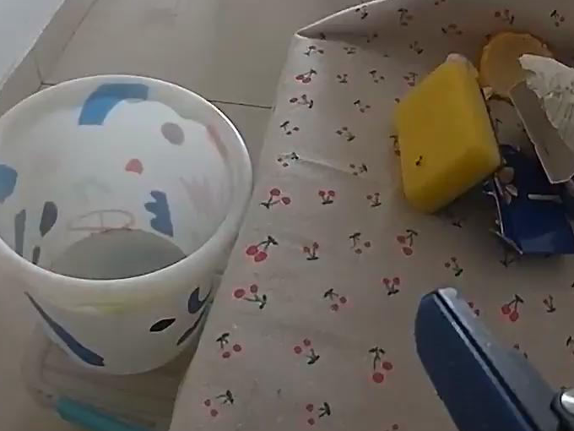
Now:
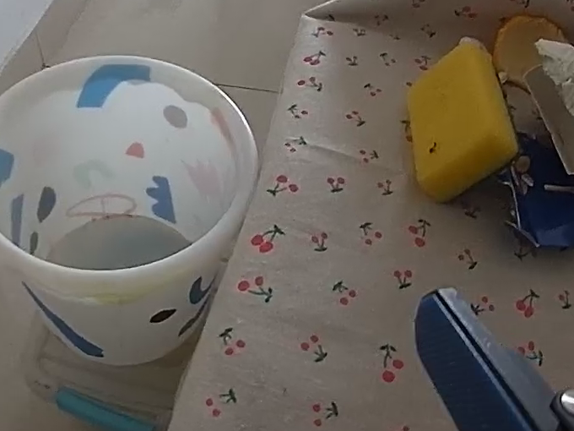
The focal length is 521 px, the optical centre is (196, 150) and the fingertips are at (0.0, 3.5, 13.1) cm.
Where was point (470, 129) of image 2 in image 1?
[455, 144]
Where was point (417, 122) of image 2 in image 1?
[404, 137]
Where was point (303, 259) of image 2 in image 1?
[295, 268]
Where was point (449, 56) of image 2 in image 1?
[436, 72]
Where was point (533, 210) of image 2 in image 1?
[517, 219]
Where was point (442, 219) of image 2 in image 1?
[429, 229]
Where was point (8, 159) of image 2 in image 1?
[11, 175]
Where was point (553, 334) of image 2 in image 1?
[537, 337]
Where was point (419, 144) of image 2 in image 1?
[406, 157]
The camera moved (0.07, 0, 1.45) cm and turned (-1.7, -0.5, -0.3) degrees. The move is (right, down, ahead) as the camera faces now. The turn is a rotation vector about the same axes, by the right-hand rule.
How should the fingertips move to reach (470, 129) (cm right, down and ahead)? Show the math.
Same point in image 1: (455, 144)
Lens distortion: too large to triangulate
Depth by eye ≈ 24.5 cm
Right of the camera ≈ 14.4 cm
Down from the camera ≈ -1.1 cm
From the fingertips = (right, down, depth) − fingertips = (14.4, -1.1, 24.5) − (0.0, 3.5, 13.1) = (14.4, -4.6, 11.4) cm
Between the fingers? no
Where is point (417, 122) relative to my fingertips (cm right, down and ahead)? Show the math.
Same point in image 1: (404, 137)
Lens distortion: too large to triangulate
Depth by eye ≈ 29.4 cm
Right of the camera ≈ 13.4 cm
Down from the camera ≈ -1.7 cm
From the fingertips = (right, down, depth) − fingertips = (13.4, -1.7, 29.4) − (0.0, 3.5, 13.1) = (13.4, -5.2, 16.3) cm
Between the fingers? no
